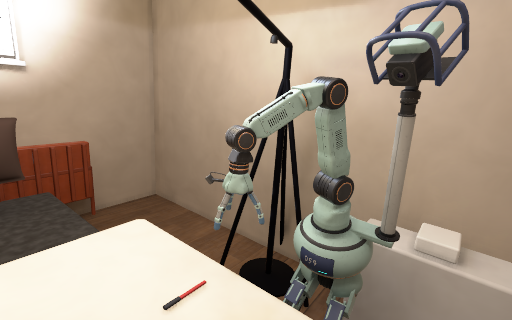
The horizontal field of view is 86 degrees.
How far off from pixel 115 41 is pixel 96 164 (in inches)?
49.91

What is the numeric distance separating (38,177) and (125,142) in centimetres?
93.8

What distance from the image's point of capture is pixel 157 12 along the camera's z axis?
9.706ft

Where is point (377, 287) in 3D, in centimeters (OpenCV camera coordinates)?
(64.6, 67.8, 147.0)

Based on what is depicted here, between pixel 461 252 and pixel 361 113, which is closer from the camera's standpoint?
pixel 461 252

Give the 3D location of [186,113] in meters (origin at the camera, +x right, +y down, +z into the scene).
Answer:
(-0.733, -0.490, 2.916)

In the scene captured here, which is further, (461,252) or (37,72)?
(37,72)

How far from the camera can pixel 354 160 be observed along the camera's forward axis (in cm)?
189.6

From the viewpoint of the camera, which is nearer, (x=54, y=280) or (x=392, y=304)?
(x=54, y=280)

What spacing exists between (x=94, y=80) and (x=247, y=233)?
6.906ft

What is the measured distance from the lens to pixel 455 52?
1475 mm

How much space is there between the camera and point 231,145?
31.56 inches

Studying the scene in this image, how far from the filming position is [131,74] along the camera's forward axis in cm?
297.6

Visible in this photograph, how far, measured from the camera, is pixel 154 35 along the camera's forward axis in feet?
10.009

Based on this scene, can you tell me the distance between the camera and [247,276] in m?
2.060

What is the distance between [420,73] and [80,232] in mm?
1901

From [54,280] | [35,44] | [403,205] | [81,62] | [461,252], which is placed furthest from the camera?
[81,62]

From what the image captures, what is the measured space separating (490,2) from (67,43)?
3060 millimetres

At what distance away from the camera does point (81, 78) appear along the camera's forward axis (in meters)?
2.613

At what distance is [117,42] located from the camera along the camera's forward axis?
279.9cm

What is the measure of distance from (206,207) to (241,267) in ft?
3.106

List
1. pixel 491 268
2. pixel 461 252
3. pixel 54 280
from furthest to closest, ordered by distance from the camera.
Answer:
pixel 461 252 → pixel 491 268 → pixel 54 280

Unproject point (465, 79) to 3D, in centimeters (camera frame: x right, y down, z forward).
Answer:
(111.1, -42.7, 146.6)
